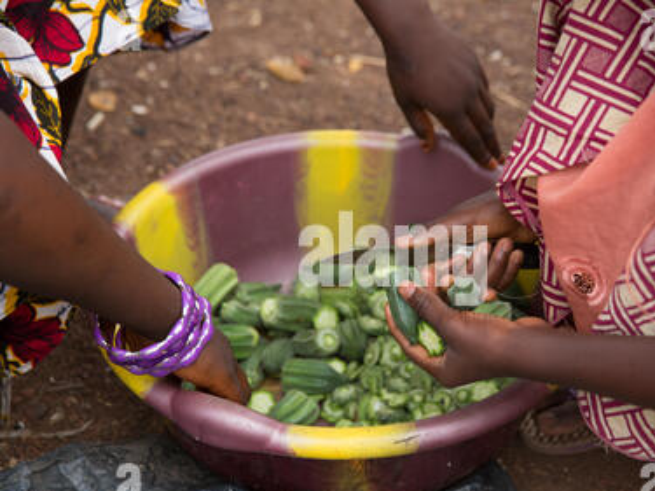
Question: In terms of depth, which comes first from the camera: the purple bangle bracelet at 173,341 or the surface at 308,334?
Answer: The purple bangle bracelet at 173,341

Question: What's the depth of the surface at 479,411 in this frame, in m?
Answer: Around 0.959 metres

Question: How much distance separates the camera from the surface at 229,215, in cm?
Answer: Around 122.2 centimetres

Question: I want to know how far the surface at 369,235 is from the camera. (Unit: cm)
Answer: Around 126.9 centimetres

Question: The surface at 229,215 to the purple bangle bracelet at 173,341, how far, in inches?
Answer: Around 12.9 inches

